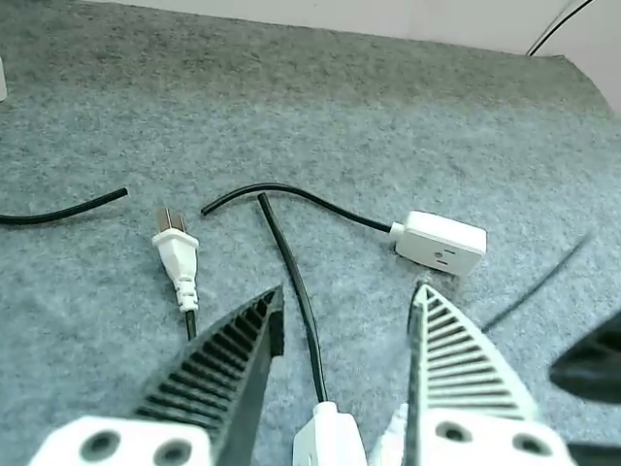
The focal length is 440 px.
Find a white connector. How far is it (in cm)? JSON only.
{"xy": [437, 242], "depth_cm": 26.7}
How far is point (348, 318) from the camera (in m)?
0.243
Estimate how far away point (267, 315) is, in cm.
11.3
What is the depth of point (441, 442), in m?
0.069
